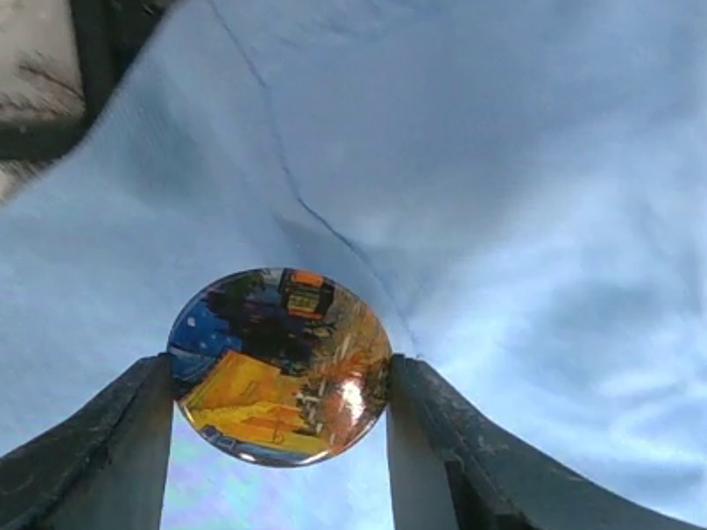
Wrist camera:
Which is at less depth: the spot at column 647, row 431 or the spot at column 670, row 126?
the spot at column 670, row 126
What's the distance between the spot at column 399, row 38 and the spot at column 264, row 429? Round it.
7 cm
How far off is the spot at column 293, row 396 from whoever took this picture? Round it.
14 cm
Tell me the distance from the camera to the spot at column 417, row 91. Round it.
12 cm
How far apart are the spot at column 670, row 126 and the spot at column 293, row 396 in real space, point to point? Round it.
8 cm
